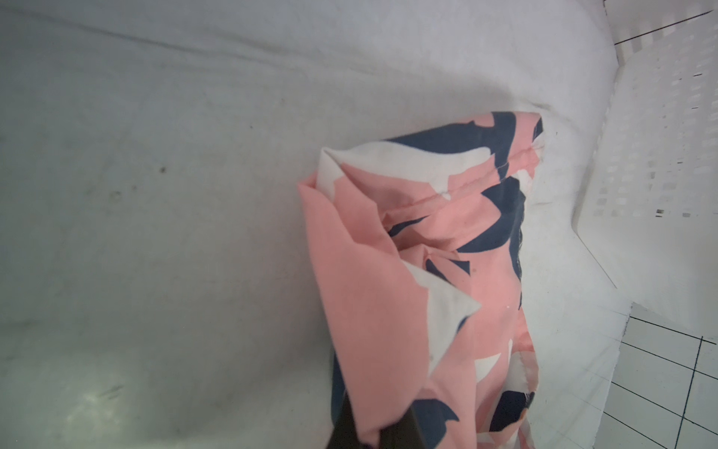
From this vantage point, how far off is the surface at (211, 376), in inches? Approximately 3.4 in
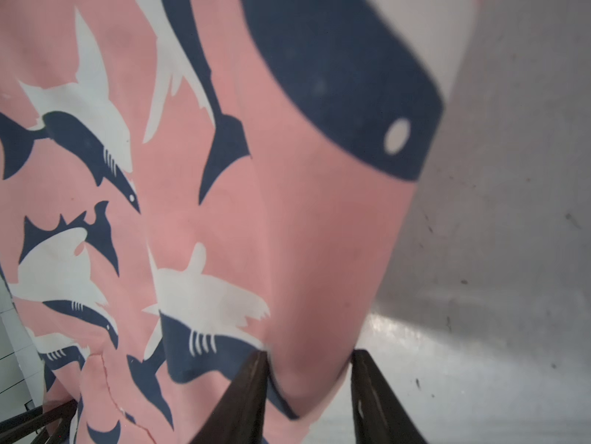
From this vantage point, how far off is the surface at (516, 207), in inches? Approximately 2.9 in
